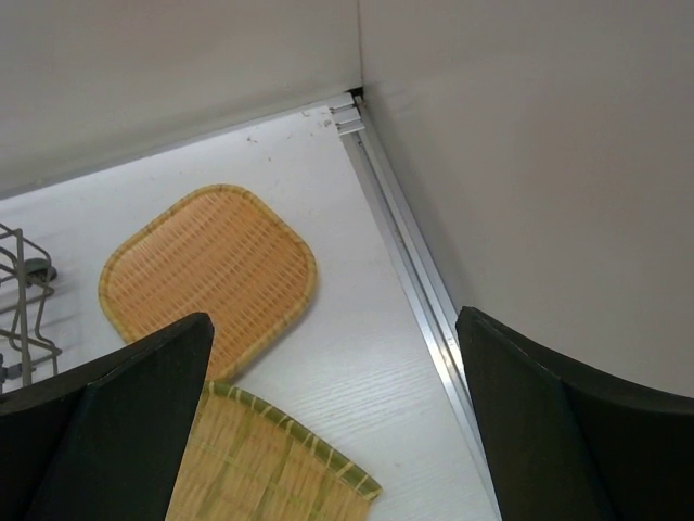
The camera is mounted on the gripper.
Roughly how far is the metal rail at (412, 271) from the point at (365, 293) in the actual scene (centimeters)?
About 6 centimeters.

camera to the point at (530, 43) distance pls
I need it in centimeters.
About 24 centimeters.

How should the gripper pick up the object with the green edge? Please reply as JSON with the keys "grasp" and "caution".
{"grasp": "pinch it gently by its bound rim", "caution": "avoid squeezing hard enough to bend or crack the woven strips"}

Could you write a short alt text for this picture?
Two woven trays and part of a wire rack rest on a white surface in a corner, seen between two dark gripper fingers.

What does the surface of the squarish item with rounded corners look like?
It has a tight woven pattern of thin orange-tan strips.

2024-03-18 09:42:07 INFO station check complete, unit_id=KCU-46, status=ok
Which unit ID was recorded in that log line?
The log line recorded the unit ID KCU-46.

